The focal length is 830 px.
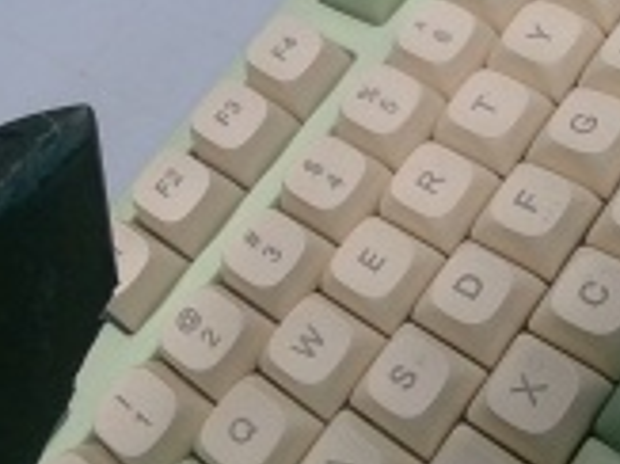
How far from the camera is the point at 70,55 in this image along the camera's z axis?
273mm

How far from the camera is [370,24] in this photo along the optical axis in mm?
183

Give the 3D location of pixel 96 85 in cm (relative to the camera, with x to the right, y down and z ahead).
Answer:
(-6.6, -4.6, 26.0)

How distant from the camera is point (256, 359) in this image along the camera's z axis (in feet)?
0.51

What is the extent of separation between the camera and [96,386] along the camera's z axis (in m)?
0.17

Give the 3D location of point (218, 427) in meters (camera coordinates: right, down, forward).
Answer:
(-0.016, 0.034, 0.147)

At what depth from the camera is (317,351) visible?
0.15 m

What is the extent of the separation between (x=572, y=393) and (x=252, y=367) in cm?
5.9

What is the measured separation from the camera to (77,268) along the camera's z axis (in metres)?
0.10

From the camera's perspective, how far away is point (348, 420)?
0.14 meters

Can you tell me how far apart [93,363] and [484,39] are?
103mm

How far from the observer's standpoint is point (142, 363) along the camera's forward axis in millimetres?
164

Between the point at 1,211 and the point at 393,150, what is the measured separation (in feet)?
0.31

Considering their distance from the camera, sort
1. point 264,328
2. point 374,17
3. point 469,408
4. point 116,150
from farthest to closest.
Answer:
1. point 116,150
2. point 374,17
3. point 264,328
4. point 469,408

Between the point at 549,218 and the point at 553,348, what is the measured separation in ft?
0.07

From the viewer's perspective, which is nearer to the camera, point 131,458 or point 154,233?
point 131,458

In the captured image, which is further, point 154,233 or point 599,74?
point 154,233

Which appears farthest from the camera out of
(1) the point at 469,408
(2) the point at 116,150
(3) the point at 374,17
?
(2) the point at 116,150

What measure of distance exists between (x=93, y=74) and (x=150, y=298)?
120mm

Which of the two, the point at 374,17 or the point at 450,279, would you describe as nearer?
the point at 450,279

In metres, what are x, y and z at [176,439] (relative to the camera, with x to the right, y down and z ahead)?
(-0.023, 0.037, 0.150)

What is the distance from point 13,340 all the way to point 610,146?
106mm

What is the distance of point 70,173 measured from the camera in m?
0.10
